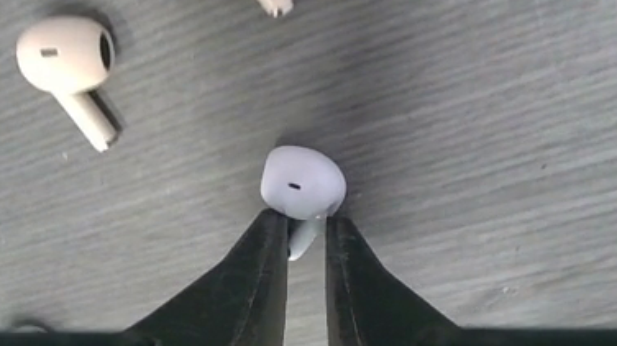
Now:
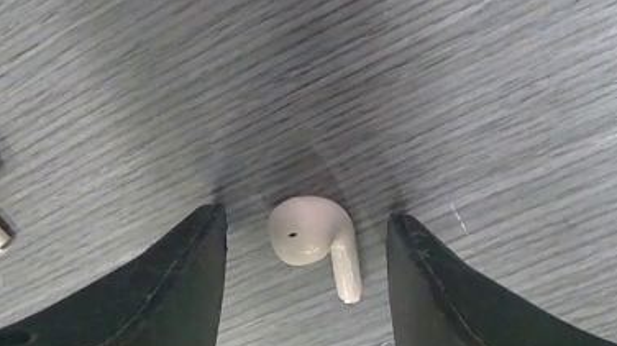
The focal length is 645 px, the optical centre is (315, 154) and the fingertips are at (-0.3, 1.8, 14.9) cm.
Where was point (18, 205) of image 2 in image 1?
[130, 99]
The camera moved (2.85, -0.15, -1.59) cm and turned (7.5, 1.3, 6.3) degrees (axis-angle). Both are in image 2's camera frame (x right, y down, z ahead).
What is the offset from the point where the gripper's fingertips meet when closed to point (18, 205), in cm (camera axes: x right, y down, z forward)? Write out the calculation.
Match in image 1: (130, 99)
Lens distortion: small
Corrected for the turn = (130, 99) rotated by (-7.5, -1.3, -6.3) degrees = (114, 205)
Shift in x = 114 - 18 = 96 px
Pixels from centre = 114 - 315 = -201 px
Depth = (focal length * move right - pixels from centre * move ahead) / shift = (645 * 2.85 - (-201) * (-1.59)) / 96 = (1838.25 - 319.59) / 96 = 1518.66 / 96 = 15.8 cm
Right of the camera = (x - centre x) * depth / focal length = (18 - 315) * 15.8 / 645 = -7.3 cm
Down from the camera = (y - centre y) * depth / focal length = (205 - 154) * 15.8 / 645 = 1.2 cm
From the fingertips = (right, down, depth) - fingertips = (-7.3, 1.2, 15.8) - (-0.3, 1.8, 14.9) = (-7.0, -0.6, 0.9) cm
Between the fingers? no
